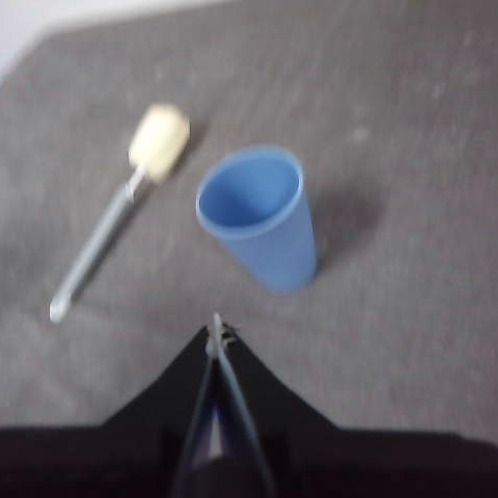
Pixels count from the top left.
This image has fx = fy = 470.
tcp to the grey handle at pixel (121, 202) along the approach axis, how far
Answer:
40.7 centimetres
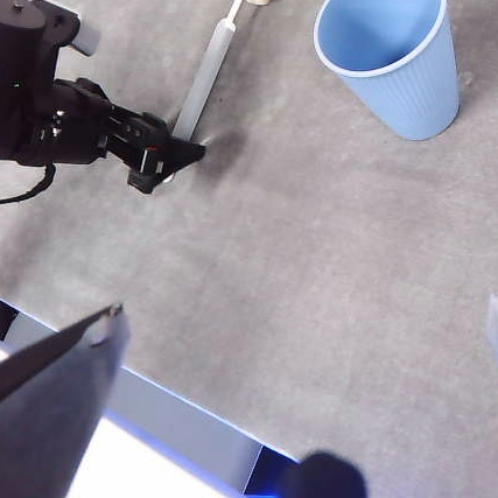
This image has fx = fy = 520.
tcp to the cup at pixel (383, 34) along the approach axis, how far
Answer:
27.9 centimetres
